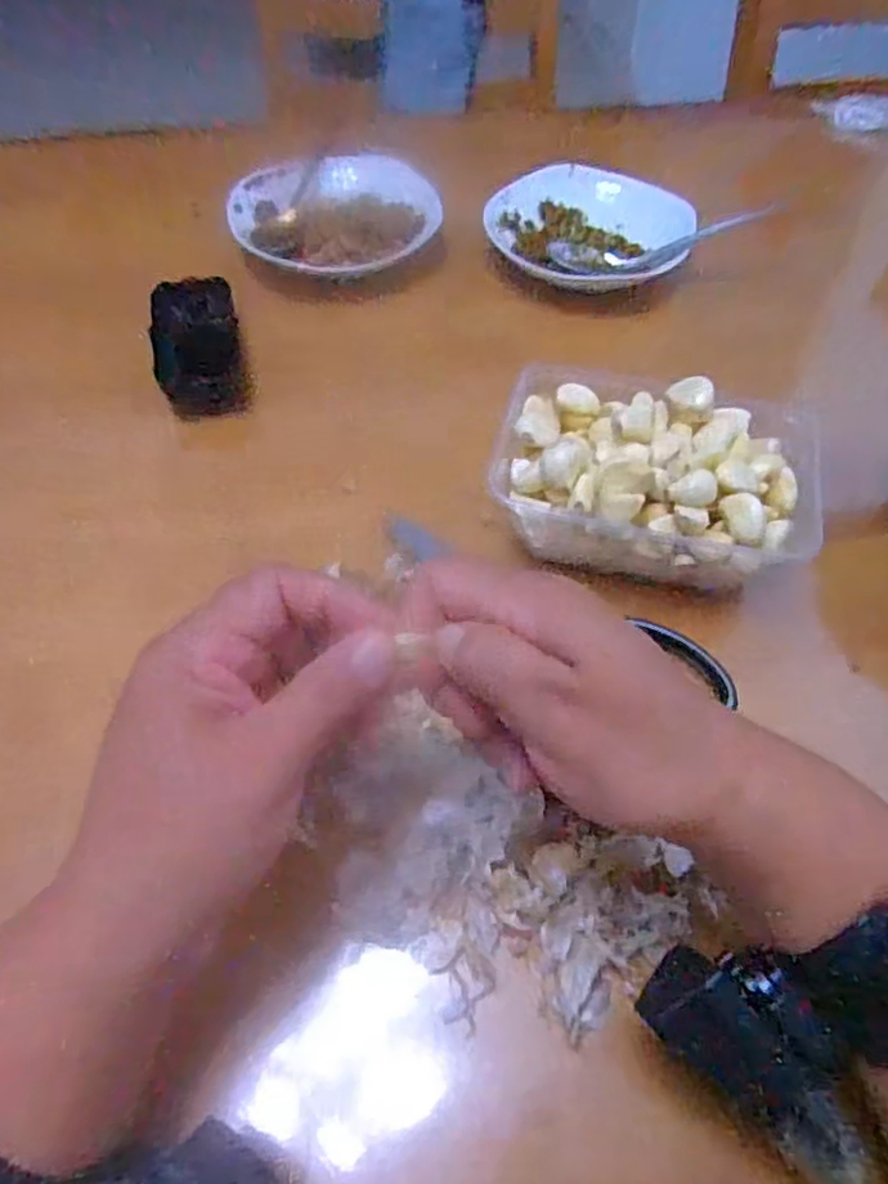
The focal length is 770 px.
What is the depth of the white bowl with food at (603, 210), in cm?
60.1
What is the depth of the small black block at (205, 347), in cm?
50.7
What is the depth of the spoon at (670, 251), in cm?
56.9
